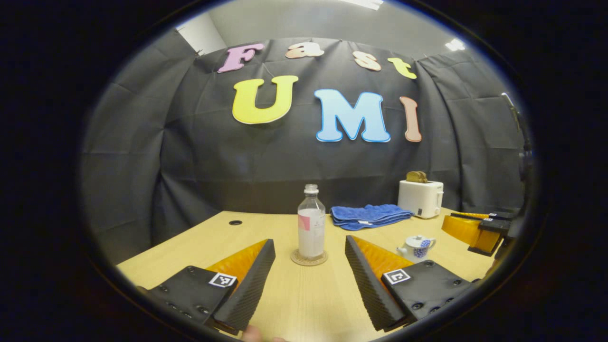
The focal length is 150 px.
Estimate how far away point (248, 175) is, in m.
0.666
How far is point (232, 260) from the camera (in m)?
0.091
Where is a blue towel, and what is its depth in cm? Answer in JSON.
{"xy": [372, 216], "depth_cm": 54.3}
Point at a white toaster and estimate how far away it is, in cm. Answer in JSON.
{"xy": [421, 195], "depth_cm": 51.4}
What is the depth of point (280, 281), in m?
0.231
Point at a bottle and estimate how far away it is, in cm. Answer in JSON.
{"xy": [311, 209], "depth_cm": 31.3}
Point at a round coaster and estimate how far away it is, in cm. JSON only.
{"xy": [298, 259], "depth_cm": 31.8}
